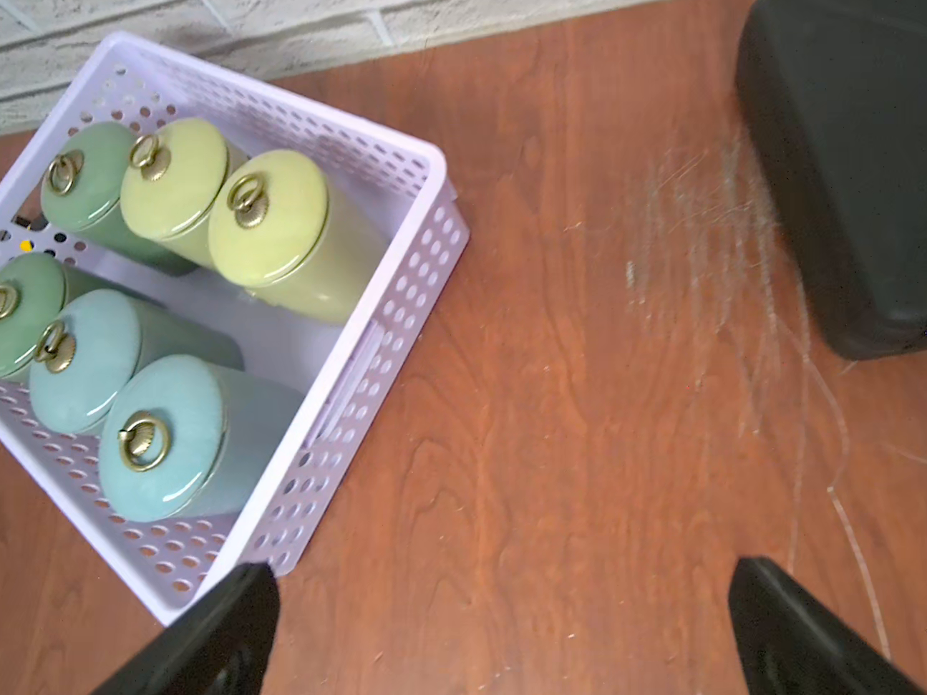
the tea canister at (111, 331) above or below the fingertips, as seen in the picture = Above.
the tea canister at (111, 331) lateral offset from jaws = Left: 23cm.
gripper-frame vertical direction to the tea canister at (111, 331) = Down.
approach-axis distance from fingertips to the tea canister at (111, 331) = 18cm.
